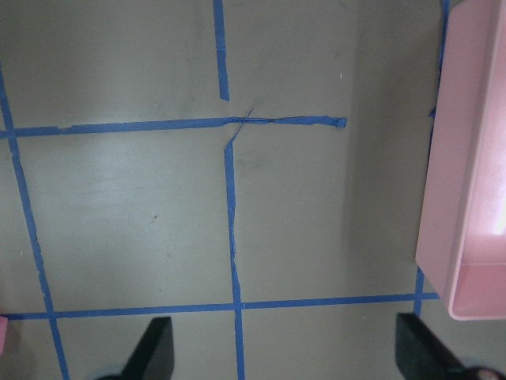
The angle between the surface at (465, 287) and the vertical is 2 degrees.
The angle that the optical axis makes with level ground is 74 degrees.
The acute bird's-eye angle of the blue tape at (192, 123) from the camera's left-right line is 2 degrees.
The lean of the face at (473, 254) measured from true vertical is 90 degrees.
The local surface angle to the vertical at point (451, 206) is 5 degrees.
